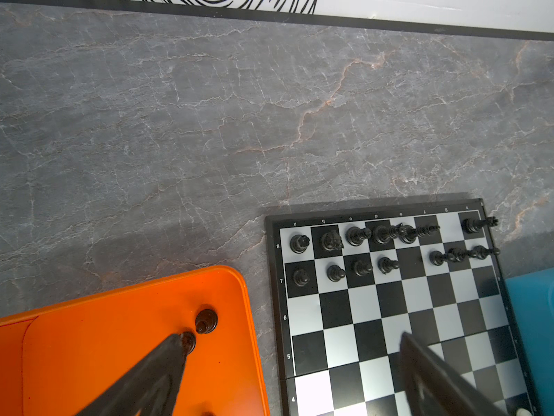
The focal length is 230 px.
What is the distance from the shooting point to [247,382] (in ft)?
0.70

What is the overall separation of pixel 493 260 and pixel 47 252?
1.547 ft

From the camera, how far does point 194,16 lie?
0.30 meters

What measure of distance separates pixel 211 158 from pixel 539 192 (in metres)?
0.46

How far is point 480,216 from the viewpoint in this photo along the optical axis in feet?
0.90

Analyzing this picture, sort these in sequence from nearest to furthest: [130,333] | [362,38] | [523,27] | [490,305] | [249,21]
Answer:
[130,333] < [490,305] < [249,21] < [362,38] < [523,27]

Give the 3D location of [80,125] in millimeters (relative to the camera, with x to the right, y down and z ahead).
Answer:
(-200, -79, 255)

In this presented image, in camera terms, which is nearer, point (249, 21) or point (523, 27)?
point (249, 21)

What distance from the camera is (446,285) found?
0.25 m

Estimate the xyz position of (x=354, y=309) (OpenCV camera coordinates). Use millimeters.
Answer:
(79, 96, 230)

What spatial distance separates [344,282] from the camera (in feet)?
0.77

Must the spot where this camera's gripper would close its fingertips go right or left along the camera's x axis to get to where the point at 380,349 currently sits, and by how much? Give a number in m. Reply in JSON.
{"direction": "right", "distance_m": 0.098}

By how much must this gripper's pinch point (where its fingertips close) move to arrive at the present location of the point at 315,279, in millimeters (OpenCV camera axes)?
(33, 15, 139)

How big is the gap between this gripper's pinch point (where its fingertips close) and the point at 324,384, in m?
0.16

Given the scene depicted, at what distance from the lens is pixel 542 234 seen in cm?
30.2

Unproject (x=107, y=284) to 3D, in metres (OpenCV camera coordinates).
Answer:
(-0.155, 0.065, 0.224)

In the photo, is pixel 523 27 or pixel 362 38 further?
pixel 523 27

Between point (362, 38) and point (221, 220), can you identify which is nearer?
point (221, 220)

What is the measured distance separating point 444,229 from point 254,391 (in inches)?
10.31

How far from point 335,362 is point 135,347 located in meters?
0.18

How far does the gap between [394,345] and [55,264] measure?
0.33 metres

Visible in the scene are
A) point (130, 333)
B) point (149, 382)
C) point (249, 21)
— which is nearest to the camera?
point (149, 382)

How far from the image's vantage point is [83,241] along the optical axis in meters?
0.23

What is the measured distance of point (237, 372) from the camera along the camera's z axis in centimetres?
21.6

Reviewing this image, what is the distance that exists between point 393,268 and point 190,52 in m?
0.33

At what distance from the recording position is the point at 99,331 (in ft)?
0.70

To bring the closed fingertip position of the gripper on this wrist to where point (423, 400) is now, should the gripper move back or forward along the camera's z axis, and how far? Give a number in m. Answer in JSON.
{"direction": "back", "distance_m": 0.018}
